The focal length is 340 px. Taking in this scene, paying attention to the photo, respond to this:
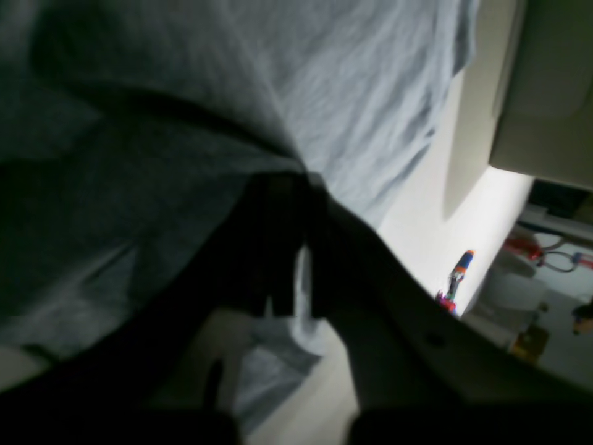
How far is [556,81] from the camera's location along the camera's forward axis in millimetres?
484

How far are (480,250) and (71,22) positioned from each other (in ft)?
3.408

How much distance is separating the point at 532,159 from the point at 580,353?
317.4cm

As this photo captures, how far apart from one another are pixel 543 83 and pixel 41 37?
24.19 inches

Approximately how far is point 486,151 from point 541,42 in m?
0.181

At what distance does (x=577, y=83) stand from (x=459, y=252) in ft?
1.258

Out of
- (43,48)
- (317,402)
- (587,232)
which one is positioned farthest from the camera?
(587,232)

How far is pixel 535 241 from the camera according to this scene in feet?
8.596

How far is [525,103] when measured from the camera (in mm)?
522

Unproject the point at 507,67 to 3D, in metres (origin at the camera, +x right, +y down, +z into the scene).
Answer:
(0.314, -0.230, 0.500)

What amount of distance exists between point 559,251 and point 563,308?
54.4cm

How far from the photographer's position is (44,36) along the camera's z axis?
0.299ft

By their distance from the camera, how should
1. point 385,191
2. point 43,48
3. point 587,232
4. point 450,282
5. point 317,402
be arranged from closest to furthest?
1. point 43,48
2. point 385,191
3. point 317,402
4. point 450,282
5. point 587,232

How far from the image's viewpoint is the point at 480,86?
44.2cm

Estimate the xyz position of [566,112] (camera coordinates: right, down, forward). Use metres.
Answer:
(0.394, -0.160, 0.488)

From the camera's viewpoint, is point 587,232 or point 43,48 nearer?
point 43,48

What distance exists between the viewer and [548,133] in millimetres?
515

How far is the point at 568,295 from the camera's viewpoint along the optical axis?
2.655m

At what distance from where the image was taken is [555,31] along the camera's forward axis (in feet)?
1.519

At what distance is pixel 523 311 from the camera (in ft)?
9.520

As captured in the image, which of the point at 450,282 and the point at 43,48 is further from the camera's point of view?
the point at 450,282

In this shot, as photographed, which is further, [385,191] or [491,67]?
[491,67]

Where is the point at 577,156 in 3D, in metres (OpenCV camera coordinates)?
(0.418, -0.098, 0.497)
